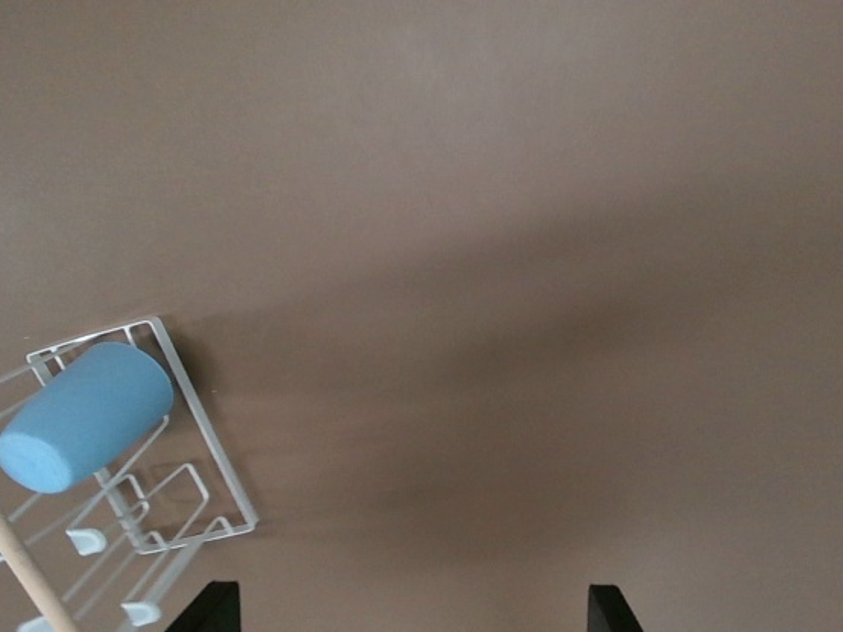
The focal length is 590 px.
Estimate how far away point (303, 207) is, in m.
0.468
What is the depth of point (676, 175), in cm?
43.8
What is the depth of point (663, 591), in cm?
58.8
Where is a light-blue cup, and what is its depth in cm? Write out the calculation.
Location: (110, 395)
Endpoints: (49, 381), (115, 457)
Apparent size = sqrt((115 - 49)^2 + (457 - 381)^2) = 101 px
Physical size ≈ 7.2 cm
Depth = focal length * physical size / apparent size = 590 * 7.2 / 101 = 42.1 cm
